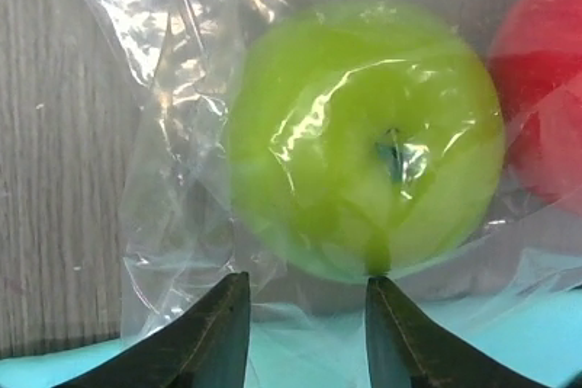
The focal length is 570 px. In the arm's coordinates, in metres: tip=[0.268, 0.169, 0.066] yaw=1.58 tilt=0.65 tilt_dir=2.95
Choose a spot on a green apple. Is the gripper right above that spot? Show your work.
Green apple: at (364, 140)
Going straight down, the gripper lands at: (284, 229)
Error right in the image ≈ 0.012 m
Error up in the image ≈ 0.039 m
Image right, in the arm's axes = (cos(yaw), sin(yaw)) = (cos(1.58), sin(1.58)) = (-0.009, 1.000)
Image up, in the arm's axes = (-sin(yaw), cos(yaw)) = (-1.000, -0.009)
Move = error right * image right + error up * image up = 0.012 * (-0.009, 1.000) + 0.039 * (-1.000, -0.009) = (-0.039, 0.012) m
New position = tip + move = (0.268, 0.169) + (-0.039, 0.012) = (0.229, 0.181) m
Distance to move = sqrt((-0.039)^2 + 0.012^2) = 0.041 m
Lined up (within 0.02 m)? 0.041 >= 0.02, so no
